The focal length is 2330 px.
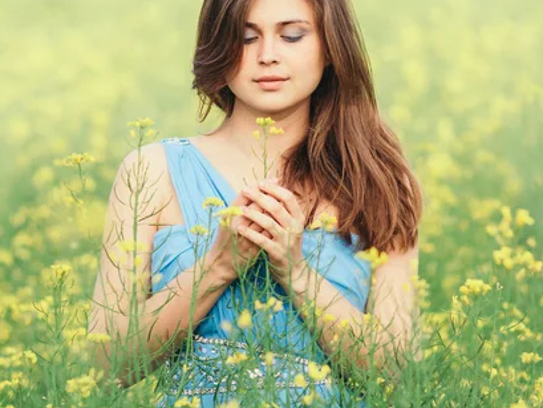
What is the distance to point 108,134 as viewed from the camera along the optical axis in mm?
14591

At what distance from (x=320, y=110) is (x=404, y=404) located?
63.9 inches

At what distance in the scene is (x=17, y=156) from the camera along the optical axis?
13.2 meters

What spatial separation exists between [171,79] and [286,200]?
12993 mm

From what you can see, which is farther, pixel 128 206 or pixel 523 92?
pixel 523 92

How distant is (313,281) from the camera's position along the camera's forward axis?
4832 millimetres

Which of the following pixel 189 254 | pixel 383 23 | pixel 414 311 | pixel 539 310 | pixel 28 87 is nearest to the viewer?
pixel 414 311

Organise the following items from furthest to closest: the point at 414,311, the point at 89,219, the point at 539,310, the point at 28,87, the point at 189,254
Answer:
the point at 28,87
the point at 89,219
the point at 539,310
the point at 189,254
the point at 414,311

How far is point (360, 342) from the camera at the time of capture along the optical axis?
14.8 feet

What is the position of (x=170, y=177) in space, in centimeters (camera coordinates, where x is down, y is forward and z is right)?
(-6, 529, -23)

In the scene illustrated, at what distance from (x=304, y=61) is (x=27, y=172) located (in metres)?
7.57

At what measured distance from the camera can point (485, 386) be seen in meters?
4.47

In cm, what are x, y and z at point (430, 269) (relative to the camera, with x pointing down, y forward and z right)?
(25, 908, 62)

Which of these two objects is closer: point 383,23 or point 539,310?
point 539,310

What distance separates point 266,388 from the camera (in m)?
3.86

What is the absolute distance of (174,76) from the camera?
17630 mm

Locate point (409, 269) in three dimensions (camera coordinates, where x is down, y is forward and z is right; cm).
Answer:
(15, 540, 32)

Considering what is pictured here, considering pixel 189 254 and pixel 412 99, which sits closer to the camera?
pixel 189 254

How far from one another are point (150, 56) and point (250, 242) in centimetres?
1491

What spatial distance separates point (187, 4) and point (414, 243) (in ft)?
63.7

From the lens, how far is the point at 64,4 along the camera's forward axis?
26581 millimetres

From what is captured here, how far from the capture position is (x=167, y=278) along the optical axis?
16.3ft

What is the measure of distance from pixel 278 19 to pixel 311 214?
47 cm
